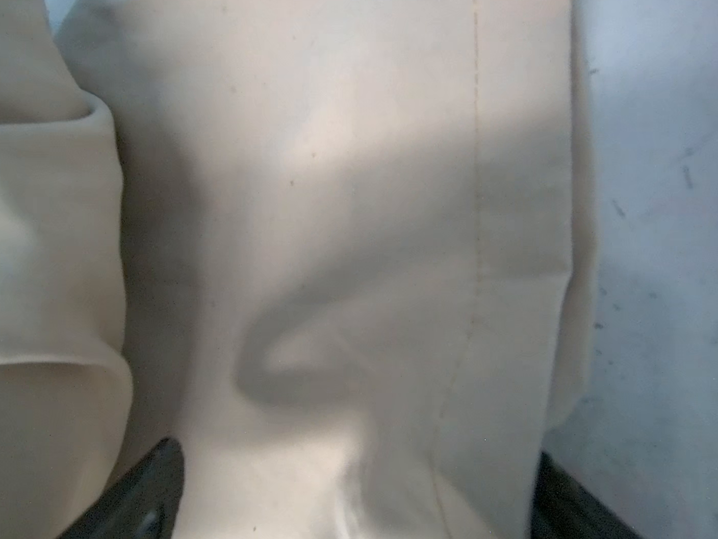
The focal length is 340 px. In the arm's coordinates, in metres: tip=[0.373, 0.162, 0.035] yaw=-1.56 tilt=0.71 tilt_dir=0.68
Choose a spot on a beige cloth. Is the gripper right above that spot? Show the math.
Beige cloth: at (332, 85)
Where the gripper would land: (354, 429)
Offset right in the picture ~ -0.002 m
Offset up in the picture ~ 0.099 m
Picture right, in the arm's axes = (cos(yaw), sin(yaw)) = (cos(-1.56), sin(-1.56)) = (0.011, -1.000)
Picture up, in the arm's axes = (-sin(yaw), cos(yaw)) = (1.000, 0.011)
Move = offset right * picture right + offset up * picture up = -0.002 * (0.011, -1.000) + 0.099 * (1.000, 0.011) = (0.099, 0.003) m
New position = tip + move = (0.373, 0.162) + (0.099, 0.003) = (0.472, 0.165) m
Distance to move = sqrt(0.099**2 + 0.003**2) = 0.099 m
Lined up (within 0.02 m)? 0.099 >= 0.02, so no
